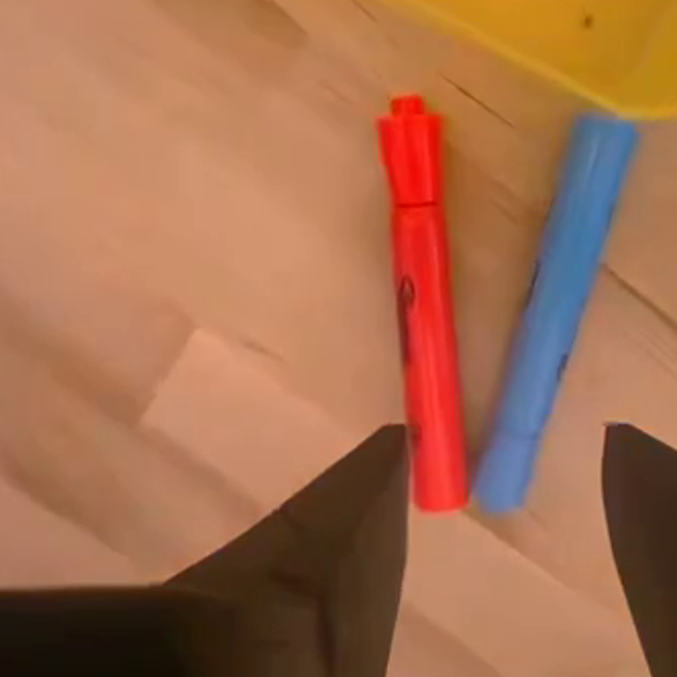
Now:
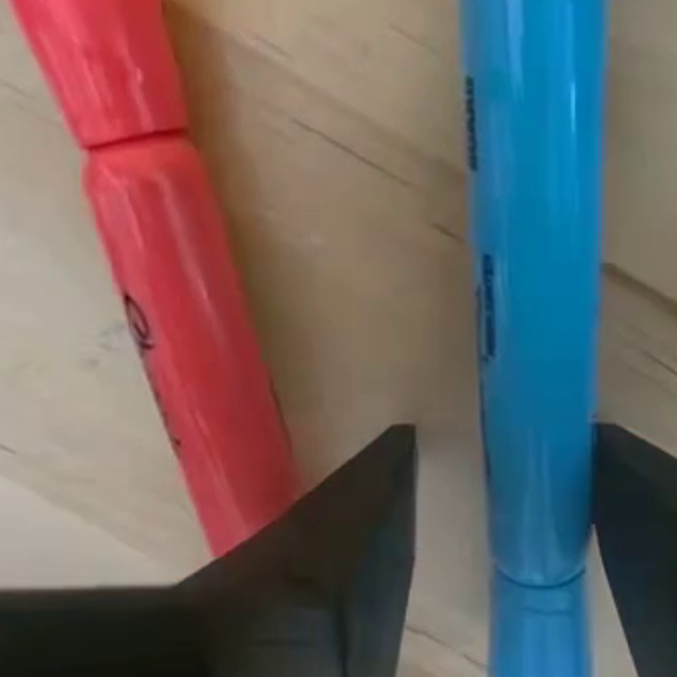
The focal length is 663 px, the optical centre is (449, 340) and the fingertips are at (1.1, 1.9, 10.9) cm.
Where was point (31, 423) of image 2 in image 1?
[298, 343]
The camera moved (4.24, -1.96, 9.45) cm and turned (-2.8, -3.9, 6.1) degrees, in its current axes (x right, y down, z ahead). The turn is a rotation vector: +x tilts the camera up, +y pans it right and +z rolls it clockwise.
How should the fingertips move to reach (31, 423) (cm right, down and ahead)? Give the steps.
Match in image 1: (298, 343)
Lens distortion: small
Corrected for the turn = (298, 343) rotated by (2.8, 3.9, -6.1) degrees = (344, 324)
Disparity in x = 344 − 31 = 313 px
Pixels from centre = 344 − 449 = -105 px
Depth = (focal length × move right − pixels from centre × move ahead) / disparity = (663 × 4.24 − (-105) × 9.45) / 313 = (2811.12 − (-992.25)) / 313 = 3803.37 / 313 = 12.2 cm
Right of the camera = (x − centre x) × depth / focal length = (31 − 449) × 12.2 / 663 = -7.7 cm
Down from the camera = (y − centre y) × depth / focal length = (423 − 340) × 12.2 / 663 = 1.5 cm
Offset = (right, down, depth) − fingertips = (-7.7, 1.5, 12.2) − (1.1, 1.9, 10.9) = (-8.8, -0.4, 1.3) cm
Between the fingers? no
